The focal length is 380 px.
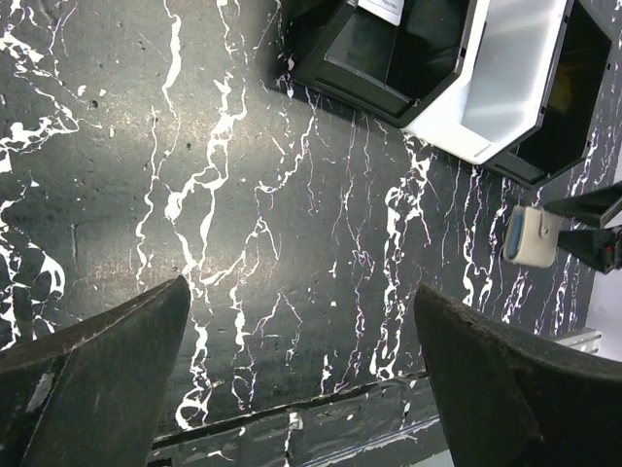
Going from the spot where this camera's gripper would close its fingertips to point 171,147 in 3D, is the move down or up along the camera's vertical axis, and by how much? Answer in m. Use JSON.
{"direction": "up", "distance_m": 0.082}

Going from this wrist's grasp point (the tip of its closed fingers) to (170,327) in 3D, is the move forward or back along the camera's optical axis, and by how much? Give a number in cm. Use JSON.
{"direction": "back", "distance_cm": 2.0}

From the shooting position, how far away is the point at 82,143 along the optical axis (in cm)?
24.1

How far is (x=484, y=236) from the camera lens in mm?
485

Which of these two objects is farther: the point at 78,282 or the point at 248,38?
the point at 248,38

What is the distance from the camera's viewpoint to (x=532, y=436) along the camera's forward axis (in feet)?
0.232

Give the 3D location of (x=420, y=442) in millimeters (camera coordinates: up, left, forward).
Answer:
(-262, -148, 481)

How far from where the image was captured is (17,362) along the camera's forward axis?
0.066m

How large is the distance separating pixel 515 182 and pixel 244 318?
1.171ft

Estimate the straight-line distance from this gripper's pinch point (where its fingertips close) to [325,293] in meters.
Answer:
0.219

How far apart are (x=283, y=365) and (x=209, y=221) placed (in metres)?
0.153

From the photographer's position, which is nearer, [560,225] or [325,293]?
[325,293]

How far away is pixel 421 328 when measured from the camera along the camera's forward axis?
13.8 centimetres

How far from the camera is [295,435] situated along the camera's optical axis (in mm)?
377

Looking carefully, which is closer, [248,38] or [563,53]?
[248,38]

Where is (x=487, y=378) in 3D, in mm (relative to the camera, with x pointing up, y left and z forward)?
(-33, -43, 88)

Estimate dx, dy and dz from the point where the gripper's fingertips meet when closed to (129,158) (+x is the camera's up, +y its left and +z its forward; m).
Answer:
(0.072, 0.116, 0.107)

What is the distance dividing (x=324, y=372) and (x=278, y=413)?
0.192ft

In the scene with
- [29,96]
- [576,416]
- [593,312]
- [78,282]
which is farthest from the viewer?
[593,312]

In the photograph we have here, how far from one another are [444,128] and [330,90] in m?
0.124

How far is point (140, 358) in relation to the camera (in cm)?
10.6

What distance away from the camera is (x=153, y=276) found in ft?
0.911

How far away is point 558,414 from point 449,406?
51 millimetres

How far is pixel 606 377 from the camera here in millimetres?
54

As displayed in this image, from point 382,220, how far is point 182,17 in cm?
24.7

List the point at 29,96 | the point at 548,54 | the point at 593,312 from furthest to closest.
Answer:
the point at 593,312 > the point at 548,54 > the point at 29,96

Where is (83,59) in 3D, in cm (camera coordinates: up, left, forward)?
(10.9, 13.7, 23.4)
